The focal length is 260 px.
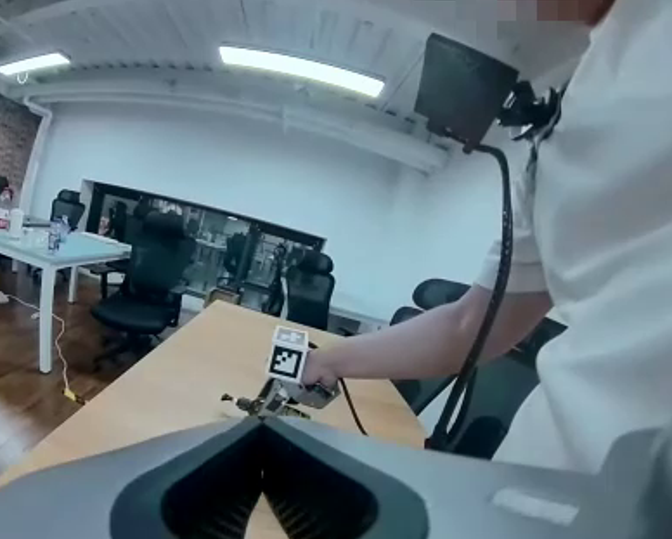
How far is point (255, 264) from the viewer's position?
2873 millimetres

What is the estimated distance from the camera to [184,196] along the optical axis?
2.527 m

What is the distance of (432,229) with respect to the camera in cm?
222.1

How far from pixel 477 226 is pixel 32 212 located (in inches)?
193.39

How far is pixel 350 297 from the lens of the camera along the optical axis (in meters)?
2.820

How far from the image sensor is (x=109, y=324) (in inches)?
42.22

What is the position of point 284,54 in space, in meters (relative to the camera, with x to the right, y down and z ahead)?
(-0.235, -1.311, 1.352)

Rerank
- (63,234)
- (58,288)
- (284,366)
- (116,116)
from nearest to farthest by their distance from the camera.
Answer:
1. (284,366)
2. (63,234)
3. (58,288)
4. (116,116)

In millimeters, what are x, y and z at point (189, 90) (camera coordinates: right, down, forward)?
(-1224, -1682, 1914)

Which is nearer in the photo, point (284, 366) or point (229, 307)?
point (284, 366)

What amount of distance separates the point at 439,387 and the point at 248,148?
2751 mm

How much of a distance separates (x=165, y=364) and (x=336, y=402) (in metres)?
0.439

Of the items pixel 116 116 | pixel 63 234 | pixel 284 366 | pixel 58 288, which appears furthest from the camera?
pixel 116 116

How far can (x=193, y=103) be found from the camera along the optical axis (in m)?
2.045

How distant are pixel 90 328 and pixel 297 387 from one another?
6.887 feet

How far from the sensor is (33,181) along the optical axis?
1.932 metres

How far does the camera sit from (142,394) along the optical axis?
1.250 feet

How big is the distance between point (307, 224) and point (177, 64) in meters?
2.250

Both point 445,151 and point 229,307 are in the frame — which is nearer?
point 229,307

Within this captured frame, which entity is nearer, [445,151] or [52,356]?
[52,356]

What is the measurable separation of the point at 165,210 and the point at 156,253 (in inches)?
56.93

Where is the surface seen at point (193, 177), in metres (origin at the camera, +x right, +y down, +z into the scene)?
(-1.508, -1.050, 2.521)

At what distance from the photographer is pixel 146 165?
2.388 m
